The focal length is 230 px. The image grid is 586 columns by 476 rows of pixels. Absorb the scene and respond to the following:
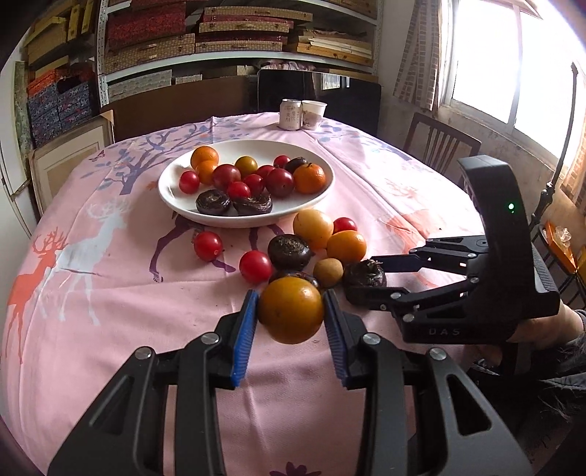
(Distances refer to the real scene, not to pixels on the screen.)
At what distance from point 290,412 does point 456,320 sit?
117 millimetres

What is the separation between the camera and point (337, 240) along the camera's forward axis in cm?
21.6

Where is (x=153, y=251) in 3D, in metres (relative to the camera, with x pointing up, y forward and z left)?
(-0.012, 0.225, 0.157)

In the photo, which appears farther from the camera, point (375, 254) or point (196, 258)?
point (375, 254)

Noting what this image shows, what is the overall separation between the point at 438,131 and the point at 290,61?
1051mm

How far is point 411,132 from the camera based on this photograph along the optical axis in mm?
864

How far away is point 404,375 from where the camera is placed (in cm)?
6.1

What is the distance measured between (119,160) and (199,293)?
1.626 ft

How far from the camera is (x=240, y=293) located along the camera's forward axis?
0.645 ft

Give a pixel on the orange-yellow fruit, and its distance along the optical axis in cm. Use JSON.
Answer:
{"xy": [291, 309], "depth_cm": 10.3}

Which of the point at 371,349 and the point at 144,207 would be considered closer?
the point at 371,349

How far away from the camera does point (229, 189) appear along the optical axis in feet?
0.893

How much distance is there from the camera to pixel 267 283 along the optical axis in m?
0.205

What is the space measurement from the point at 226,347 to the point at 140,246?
8.68 inches

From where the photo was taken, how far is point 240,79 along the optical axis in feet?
3.428

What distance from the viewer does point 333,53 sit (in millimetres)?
1106

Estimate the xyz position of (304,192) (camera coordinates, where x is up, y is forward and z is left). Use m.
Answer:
(0.067, 0.304, -0.021)

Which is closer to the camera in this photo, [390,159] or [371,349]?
[371,349]
